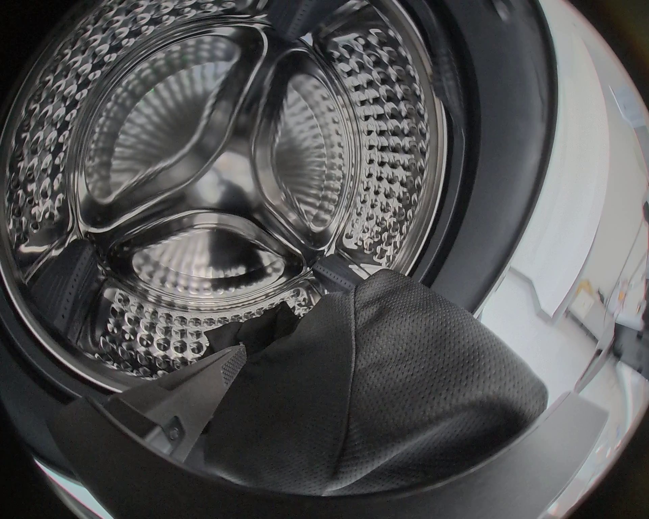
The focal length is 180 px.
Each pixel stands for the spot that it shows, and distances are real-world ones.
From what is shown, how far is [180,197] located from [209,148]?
0.242 feet

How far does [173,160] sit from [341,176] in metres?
0.278

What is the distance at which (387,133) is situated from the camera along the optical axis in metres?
0.231

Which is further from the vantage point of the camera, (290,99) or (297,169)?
(297,169)

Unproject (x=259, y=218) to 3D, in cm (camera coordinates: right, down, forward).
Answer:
(-10.0, -6.4, 25.9)

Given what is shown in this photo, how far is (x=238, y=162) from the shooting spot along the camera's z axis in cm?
19.9

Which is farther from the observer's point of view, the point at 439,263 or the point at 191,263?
the point at 191,263

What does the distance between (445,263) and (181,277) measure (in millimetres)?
382

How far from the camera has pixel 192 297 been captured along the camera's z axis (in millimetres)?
284

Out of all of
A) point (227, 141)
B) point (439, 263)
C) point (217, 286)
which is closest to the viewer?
point (439, 263)

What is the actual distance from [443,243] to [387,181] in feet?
0.613

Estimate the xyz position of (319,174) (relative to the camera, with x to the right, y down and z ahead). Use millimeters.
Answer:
(-8, -154, 303)

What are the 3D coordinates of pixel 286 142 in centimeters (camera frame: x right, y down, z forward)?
(-5.5, -17.4, 23.1)

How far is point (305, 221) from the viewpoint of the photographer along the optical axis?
0.332 m

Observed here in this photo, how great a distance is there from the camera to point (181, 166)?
0.548ft

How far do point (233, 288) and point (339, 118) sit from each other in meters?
0.385

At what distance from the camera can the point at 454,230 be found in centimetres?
12.1

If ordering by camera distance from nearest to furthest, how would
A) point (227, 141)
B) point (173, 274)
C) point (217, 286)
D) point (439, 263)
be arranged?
1. point (439, 263)
2. point (227, 141)
3. point (173, 274)
4. point (217, 286)

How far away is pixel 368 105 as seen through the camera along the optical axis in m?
0.221

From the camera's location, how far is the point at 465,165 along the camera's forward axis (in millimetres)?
94

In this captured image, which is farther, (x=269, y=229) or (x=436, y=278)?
(x=269, y=229)

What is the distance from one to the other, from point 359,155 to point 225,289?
370 millimetres

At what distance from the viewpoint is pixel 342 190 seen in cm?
33.5
